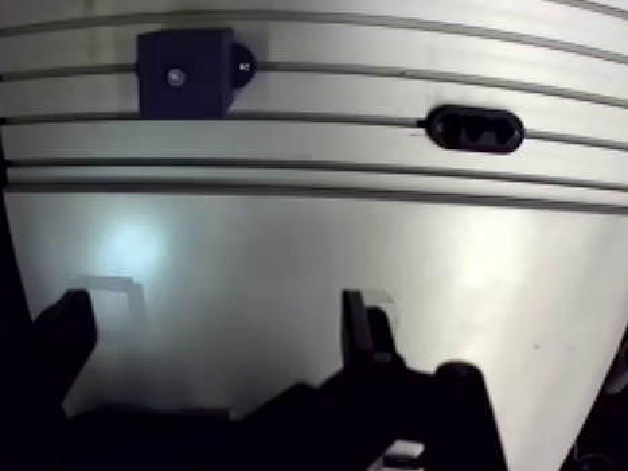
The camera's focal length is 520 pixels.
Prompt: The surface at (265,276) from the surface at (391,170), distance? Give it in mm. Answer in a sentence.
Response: Measured point to point, the surface at (265,276) and the surface at (391,170) are 179 millimetres apart.

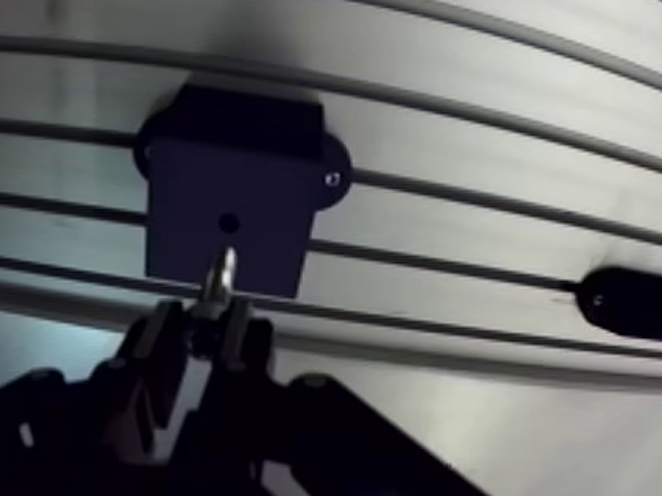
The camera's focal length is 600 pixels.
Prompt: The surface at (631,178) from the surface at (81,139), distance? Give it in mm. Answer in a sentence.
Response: Measured point to point, the surface at (631,178) and the surface at (81,139) are 327 millimetres apart.

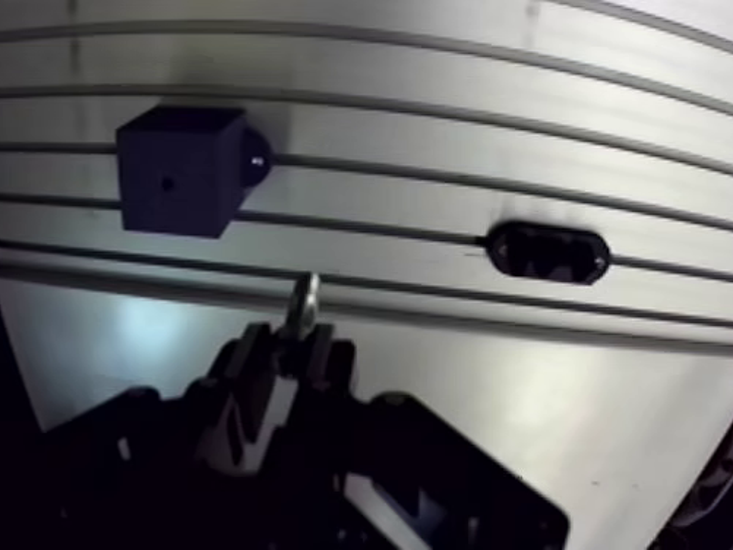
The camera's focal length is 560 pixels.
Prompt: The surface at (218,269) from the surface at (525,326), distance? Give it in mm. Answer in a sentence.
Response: Measured point to point, the surface at (218,269) and the surface at (525,326) are 272 millimetres apart.

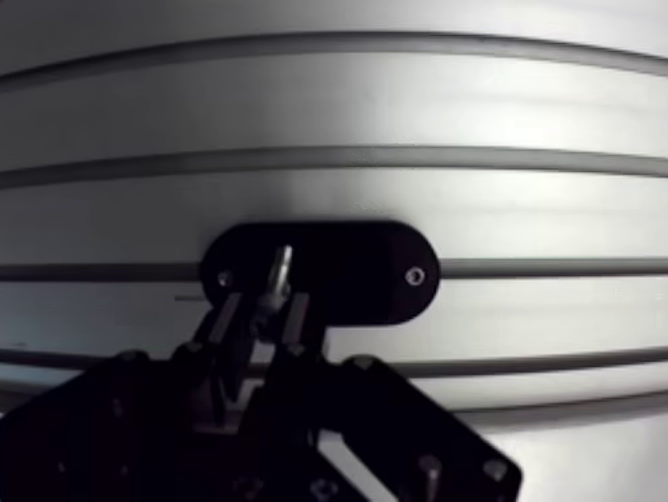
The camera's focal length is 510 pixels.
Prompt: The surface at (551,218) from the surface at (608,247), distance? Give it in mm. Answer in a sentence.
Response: Measured point to point, the surface at (551,218) and the surface at (608,247) are 35 millimetres apart.

